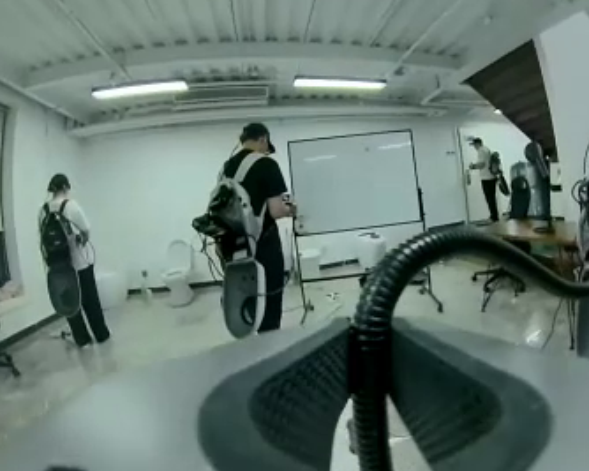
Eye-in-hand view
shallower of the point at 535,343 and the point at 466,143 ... the point at 535,343
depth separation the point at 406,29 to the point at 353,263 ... 2.1 m
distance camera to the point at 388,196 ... 2.2 m
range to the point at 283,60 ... 2.5 m
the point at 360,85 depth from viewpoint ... 2.7 m
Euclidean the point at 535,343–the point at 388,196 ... 1.6 m
